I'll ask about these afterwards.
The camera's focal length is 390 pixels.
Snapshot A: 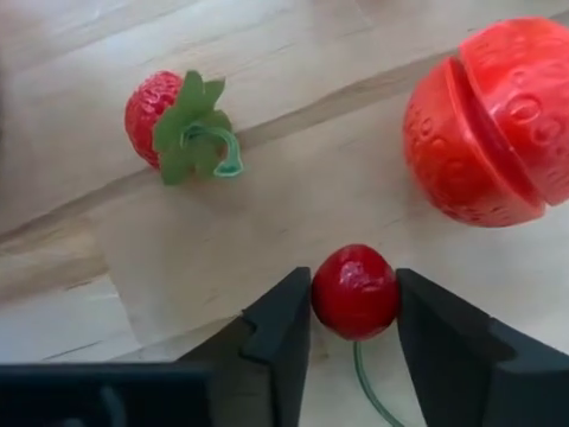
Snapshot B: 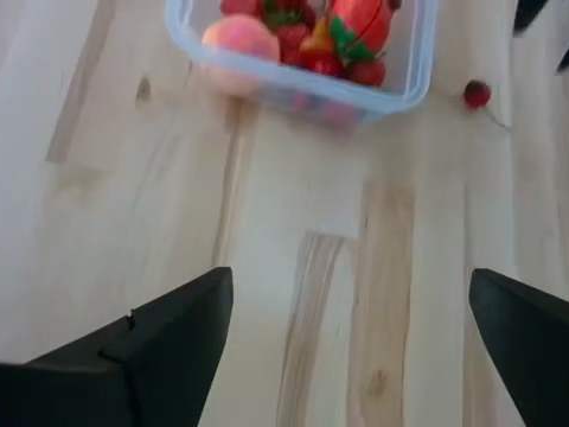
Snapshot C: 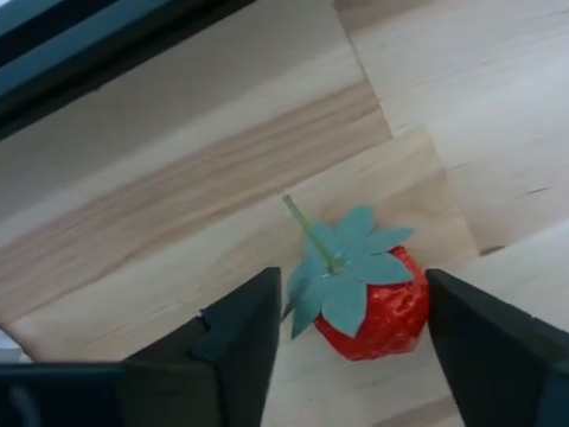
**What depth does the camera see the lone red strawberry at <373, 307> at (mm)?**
88

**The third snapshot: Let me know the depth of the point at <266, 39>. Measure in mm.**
113

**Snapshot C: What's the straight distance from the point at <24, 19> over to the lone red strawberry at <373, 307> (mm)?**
116

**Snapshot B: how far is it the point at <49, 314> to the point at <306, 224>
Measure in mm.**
169

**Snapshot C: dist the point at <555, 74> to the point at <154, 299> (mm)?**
139

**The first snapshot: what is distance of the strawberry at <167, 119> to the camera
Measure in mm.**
89

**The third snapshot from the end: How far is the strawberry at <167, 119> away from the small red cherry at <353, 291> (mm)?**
58

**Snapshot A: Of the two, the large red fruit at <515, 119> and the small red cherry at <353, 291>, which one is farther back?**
small red cherry

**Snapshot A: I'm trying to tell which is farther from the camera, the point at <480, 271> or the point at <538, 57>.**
point at <480, 271>

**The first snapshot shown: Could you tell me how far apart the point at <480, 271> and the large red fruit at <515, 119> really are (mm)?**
58

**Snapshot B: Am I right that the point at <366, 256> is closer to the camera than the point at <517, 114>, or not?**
yes

